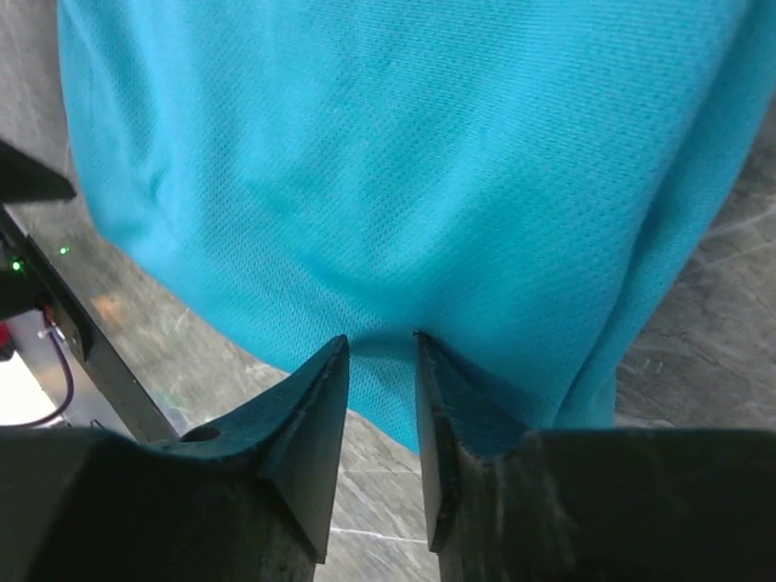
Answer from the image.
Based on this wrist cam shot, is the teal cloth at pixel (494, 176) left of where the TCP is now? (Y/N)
N
